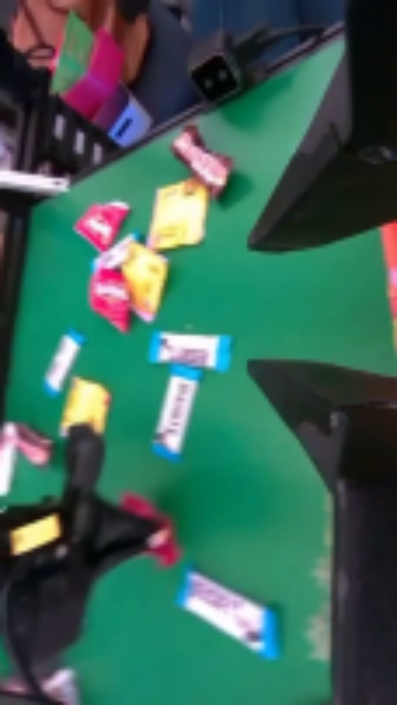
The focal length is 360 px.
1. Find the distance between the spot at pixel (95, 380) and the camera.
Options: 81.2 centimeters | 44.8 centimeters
44.8 centimeters
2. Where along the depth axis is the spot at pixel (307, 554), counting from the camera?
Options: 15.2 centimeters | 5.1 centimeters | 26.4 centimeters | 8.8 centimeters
26.4 centimeters
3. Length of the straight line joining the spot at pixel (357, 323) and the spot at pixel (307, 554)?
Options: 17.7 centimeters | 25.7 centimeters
17.7 centimeters
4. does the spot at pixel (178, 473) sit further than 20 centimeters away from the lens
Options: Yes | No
Yes
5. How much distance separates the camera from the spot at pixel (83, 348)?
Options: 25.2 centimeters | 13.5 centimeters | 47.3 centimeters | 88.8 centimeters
47.3 centimeters
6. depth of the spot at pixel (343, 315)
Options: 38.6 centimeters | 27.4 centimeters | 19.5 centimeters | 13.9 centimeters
27.4 centimeters
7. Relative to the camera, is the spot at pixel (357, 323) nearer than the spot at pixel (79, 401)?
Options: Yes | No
Yes
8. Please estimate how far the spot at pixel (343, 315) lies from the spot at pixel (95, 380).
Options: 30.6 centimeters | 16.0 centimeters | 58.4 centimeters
30.6 centimeters
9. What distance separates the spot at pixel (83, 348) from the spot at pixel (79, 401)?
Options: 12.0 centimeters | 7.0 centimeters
7.0 centimeters
